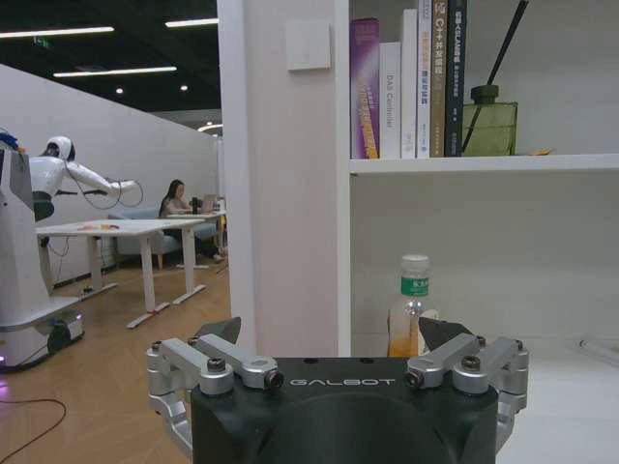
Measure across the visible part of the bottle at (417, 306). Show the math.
Real size ~ 5.8 cm
Endpoints: (394, 304), (433, 308)
Size in pixels = sqrt((433 - 394)**2 + (308 - 304)**2) = 39 px
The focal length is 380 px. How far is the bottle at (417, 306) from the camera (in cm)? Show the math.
Distance = focal length * real size / size in pixels = 380 * 5.8 / 39 = 56.5 cm
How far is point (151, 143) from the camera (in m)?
5.76
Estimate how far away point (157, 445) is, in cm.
160.1
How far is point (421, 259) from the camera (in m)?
0.56
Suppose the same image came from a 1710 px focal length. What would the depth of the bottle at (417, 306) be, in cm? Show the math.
Distance = focal length * real size / size in pixels = 1710 * 5.8 / 39 = 254.3 cm
